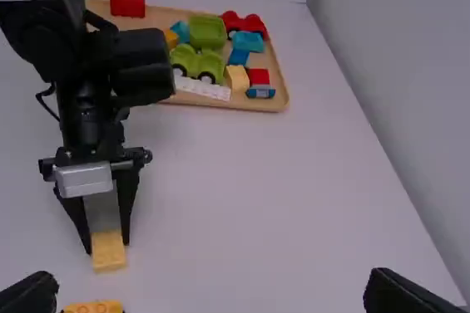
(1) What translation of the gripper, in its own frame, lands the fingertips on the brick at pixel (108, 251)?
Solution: left: 10.7 cm, down: 15.1 cm, forward: 19.5 cm
